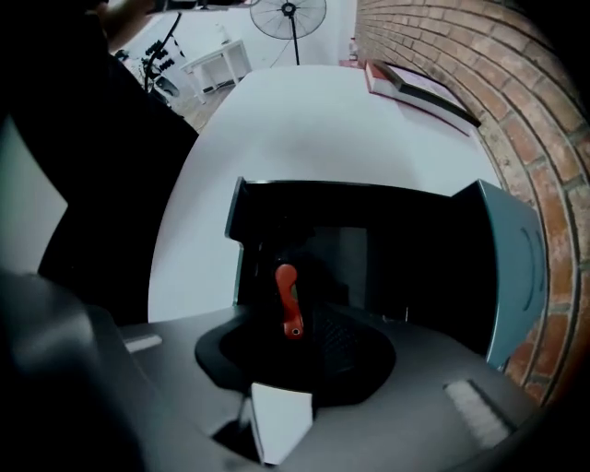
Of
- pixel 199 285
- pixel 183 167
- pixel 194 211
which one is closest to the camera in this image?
pixel 199 285

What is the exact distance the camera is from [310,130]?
0.517 feet

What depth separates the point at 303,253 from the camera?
128mm

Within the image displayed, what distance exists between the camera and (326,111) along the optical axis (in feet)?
0.545

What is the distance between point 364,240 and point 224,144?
0.728 feet

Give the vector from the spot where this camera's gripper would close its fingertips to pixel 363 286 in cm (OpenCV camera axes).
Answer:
(6.8, -0.3, 1.1)

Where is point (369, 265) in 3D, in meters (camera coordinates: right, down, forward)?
(0.067, 0.032, 0.121)

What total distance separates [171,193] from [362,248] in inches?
10.20

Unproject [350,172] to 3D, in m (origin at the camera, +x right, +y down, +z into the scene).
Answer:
(0.057, -0.064, 0.138)

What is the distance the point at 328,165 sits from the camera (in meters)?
0.142

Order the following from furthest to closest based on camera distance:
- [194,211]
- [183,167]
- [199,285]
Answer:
[183,167]
[194,211]
[199,285]

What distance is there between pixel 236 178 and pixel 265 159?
0.042 m

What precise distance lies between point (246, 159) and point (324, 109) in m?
0.142

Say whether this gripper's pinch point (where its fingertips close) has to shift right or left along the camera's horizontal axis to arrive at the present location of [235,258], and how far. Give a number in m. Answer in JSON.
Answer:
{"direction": "left", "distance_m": 0.054}

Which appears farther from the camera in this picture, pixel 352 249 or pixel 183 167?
pixel 183 167

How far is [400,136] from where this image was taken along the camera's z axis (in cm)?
14.5

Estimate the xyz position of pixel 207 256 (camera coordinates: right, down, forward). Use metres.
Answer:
(-0.095, 0.026, 0.130)

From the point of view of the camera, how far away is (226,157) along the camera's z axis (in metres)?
0.160

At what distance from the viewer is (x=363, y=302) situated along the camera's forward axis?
0.123 m

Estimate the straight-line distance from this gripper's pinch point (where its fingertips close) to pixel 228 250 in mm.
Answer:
76

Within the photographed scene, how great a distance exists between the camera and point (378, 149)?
142mm

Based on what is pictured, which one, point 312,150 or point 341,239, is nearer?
point 341,239

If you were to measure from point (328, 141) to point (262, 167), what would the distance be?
0.087 metres

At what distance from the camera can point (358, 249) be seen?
0.125 meters

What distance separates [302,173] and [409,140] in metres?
0.167
